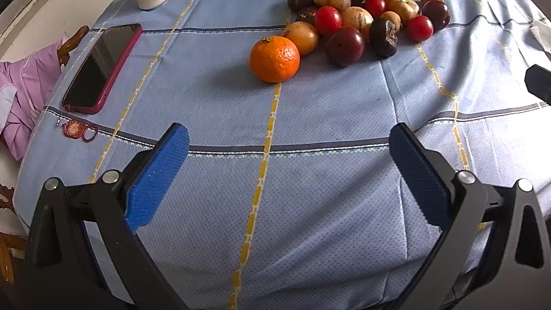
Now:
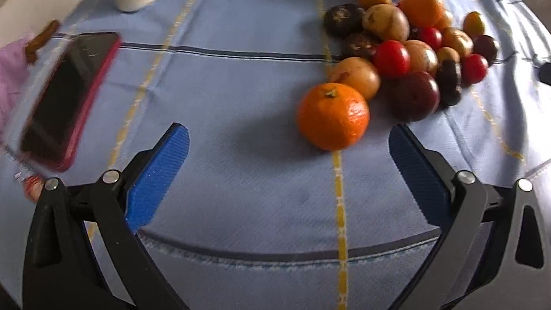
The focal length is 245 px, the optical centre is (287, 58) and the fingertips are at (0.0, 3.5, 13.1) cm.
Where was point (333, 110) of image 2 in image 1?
[267, 50]
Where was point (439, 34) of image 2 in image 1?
[383, 2]
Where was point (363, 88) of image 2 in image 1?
[300, 41]
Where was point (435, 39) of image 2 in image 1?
[380, 6]
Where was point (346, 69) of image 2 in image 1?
[288, 28]
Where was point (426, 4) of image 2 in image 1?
out of view
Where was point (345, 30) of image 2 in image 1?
[302, 6]
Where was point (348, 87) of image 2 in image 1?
[284, 38]
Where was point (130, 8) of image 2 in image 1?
[149, 7]
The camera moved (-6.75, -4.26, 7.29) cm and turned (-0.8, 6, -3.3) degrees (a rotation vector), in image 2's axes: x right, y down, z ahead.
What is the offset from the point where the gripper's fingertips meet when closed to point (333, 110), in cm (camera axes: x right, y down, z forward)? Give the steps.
Match in image 1: (267, 50)
Lens distortion: small
Without the rotation = (267, 50) rotated by (0.8, -6, 3.3) degrees = (241, 45)
Parallax in x = 241 − 333 = -92 px
Pixels from centre = 241 − 287 = -46 px
Depth = (focal length × move right − pixels from centre × move ahead) ÷ parallax = (245 × (-6.75) − (-46) × 7.29) ÷ (-92) = (-1653.75 − (-335.34)) ÷ (-92) = -1318.41 ÷ (-92) = 14.3 cm
Right of the camera = (x − centre x) × depth ÷ focal length = (333 − 287) × 14.3 ÷ 245 = 2.7 cm
Down from the camera = (y − centre y) × depth ÷ focal length = (110 − 58) × 14.3 ÷ 245 = 3.0 cm
From the fingertips = (right, down, depth) − fingertips = (2.7, 3.0, 14.3) − (0.0, 3.5, 13.1) = (2.7, -0.5, 1.2) cm
Would closing now pinch that exact spot? maybe
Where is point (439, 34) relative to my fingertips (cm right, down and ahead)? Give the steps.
Match in image 1: (383, 2)
Lens distortion: too large to triangulate
Depth by eye ≈ 22.4 cm
Right of the camera ≈ 16.1 cm
Down from the camera ≈ -2.6 cm
From the fingertips = (right, down, depth) − fingertips = (16.1, -2.6, 22.4) − (0.0, 3.5, 13.1) = (16.1, -6.1, 9.3) cm
Would closing now pinch that exact spot? no
